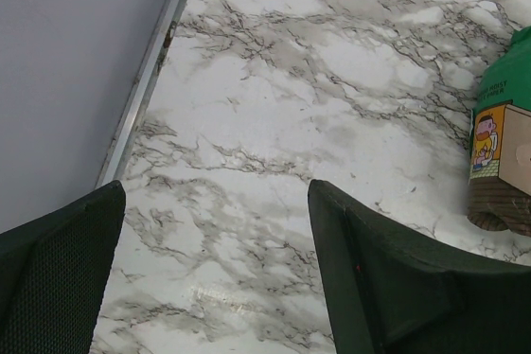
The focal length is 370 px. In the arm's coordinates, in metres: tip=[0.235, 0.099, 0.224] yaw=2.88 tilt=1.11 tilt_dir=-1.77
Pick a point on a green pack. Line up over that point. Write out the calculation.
Green pack: at (501, 179)
Spot straight below the gripper: (256, 211)
Offset right in the picture ≈ 0.185 m
Offset up in the picture ≈ 0.016 m
Picture right, in the arm's axes = (cos(yaw), sin(yaw)) = (cos(2.88), sin(2.88)) = (-0.966, 0.259)
Picture up, in the arm's axes = (-sin(yaw), cos(yaw)) = (-0.259, -0.966)
Move = offset right × picture right + offset up × picture up = 0.185 × (-0.966, 0.259) + 0.016 × (-0.259, -0.966) = (-0.183, 0.032) m
Goal = tip + move = (0.235, 0.099) + (-0.183, 0.032) = (0.052, 0.131) m
Distance to move = √((-0.183)² + 0.032²) = 0.186 m
Lined up already (within 0.02 m)? 0.186 ≥ 0.02, so no
